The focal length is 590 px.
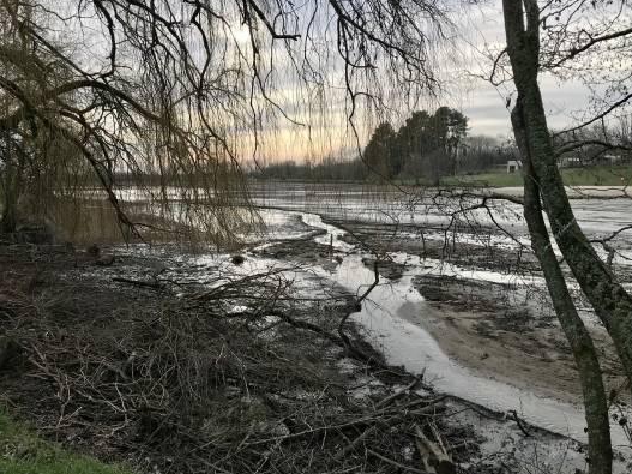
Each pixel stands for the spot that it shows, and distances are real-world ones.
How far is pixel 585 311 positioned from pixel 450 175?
7225 millimetres

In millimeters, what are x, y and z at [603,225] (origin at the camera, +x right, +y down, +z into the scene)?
(12529, -518, 26174)

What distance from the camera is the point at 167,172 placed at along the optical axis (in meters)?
6.10

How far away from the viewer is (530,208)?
469cm

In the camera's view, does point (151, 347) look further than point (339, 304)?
No

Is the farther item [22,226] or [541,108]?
[22,226]

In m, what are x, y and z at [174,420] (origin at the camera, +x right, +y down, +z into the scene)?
(-1.47, 1.90, 6.08)

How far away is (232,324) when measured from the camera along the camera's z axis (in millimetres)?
8441

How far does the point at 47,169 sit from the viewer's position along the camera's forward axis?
7.47m

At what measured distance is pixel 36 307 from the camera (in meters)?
9.12

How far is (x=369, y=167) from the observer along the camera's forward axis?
4668mm

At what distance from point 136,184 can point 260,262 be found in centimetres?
1120

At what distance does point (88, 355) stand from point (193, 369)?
153 centimetres

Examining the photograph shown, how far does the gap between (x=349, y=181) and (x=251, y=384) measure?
137 inches

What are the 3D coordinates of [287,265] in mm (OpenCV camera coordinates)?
(-861, 859, 17631)

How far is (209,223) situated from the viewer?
622 cm

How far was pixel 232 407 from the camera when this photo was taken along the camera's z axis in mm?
6387

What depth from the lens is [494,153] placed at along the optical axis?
17.1ft

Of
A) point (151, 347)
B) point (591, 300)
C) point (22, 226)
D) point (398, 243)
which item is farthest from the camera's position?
point (398, 243)

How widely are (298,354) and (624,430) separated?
399 cm

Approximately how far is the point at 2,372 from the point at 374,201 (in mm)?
5174

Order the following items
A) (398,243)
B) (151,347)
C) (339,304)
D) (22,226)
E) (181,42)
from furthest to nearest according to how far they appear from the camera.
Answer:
(398,243) → (22,226) → (339,304) → (151,347) → (181,42)

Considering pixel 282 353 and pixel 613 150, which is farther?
pixel 282 353
